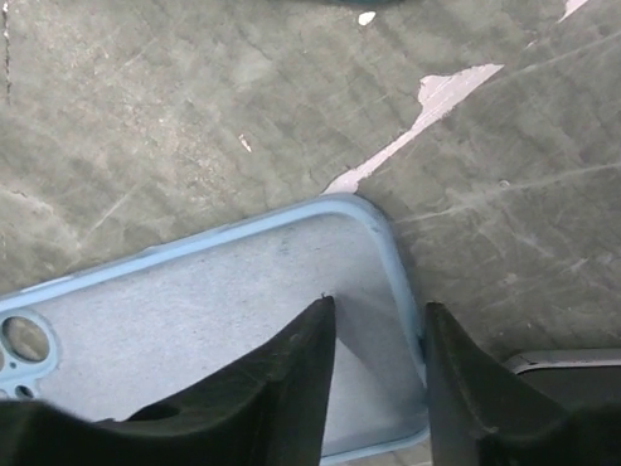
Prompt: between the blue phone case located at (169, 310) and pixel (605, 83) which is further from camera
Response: The blue phone case located at (169, 310)

